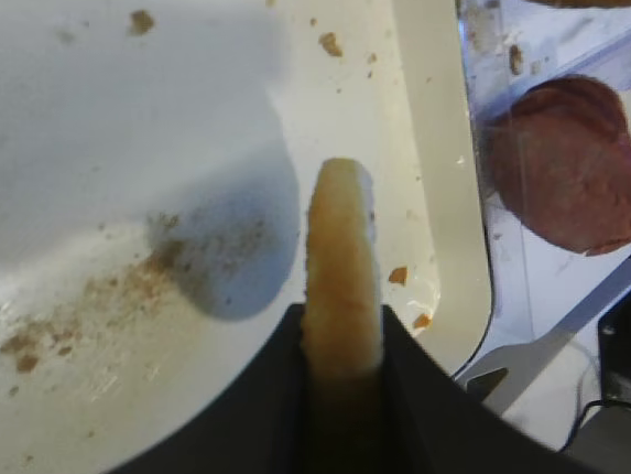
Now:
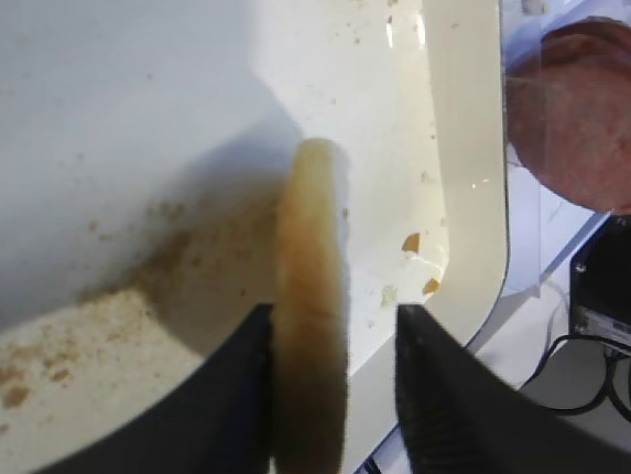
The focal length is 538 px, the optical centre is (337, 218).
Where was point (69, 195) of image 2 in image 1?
[83, 200]
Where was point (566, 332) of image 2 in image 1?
[598, 398]
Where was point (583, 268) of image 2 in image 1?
[611, 330]
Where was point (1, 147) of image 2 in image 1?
[33, 158]
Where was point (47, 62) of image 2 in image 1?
[73, 96]
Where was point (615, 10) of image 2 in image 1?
[610, 72]
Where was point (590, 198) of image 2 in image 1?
[566, 239]
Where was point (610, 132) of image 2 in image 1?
[576, 175]
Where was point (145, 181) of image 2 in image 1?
[146, 194]
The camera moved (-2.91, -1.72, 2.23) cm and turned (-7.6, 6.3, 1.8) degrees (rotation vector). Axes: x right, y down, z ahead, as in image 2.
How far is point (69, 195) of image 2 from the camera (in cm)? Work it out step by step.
Same point in image 1: (83, 200)
Lens distortion: small
Corrected for the turn = (83, 200) rotated by (7.6, -6.3, -1.8) degrees = (1, 134)
Disparity in x = 1 - 69 = -68 px
Pixels from centre = 1 - 337 = -336 px
Depth = (focal length * move right - pixels from centre * move ahead) / disparity = (538 * (-2.91) - (-336) * 2.23) / (-68) = (-1565.58 - (-749.28)) / (-68) = -816.3 / (-68) = 12.0 cm
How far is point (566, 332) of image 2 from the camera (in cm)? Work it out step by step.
Same point in image 1: (598, 398)
Lens distortion: small
Corrected for the turn = (598, 398) rotated by (7.6, -6.3, -1.8) degrees = (525, 309)
Disparity in x = 525 - 566 = -41 px
Pixels from centre = 525 - 337 = 188 px
Depth = (focal length * move right - pixels from centre * move ahead) / disparity = (538 * (-2.91) - 188 * 2.23) / (-41) = (-1565.58 - 419.24) / (-41) = -1984.82 / (-41) = 48.4 cm
